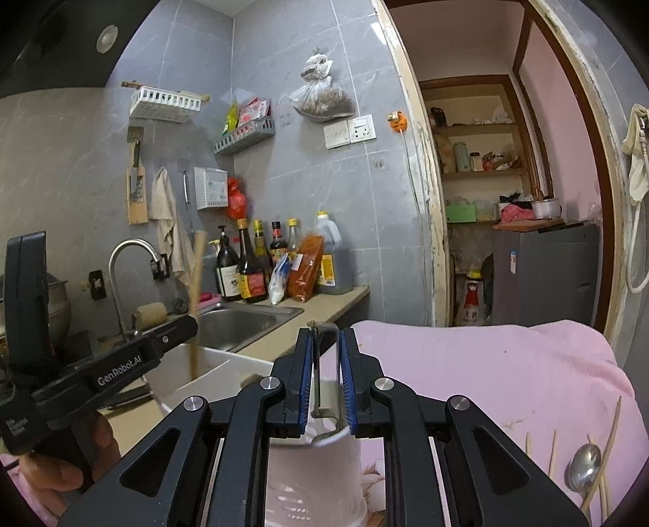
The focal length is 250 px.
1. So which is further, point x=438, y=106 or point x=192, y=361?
point x=438, y=106
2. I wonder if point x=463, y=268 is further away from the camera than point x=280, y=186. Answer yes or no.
yes
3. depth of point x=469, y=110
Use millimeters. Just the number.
1475
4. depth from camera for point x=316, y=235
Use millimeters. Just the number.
758
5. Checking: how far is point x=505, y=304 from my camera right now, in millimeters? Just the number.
1042
